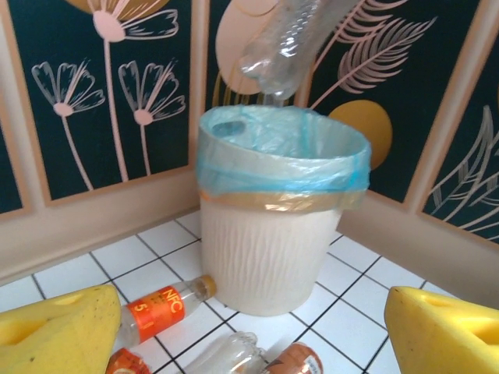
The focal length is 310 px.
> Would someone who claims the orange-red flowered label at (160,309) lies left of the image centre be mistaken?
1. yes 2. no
2. no
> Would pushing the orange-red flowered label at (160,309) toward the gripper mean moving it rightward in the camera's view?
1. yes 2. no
1. yes
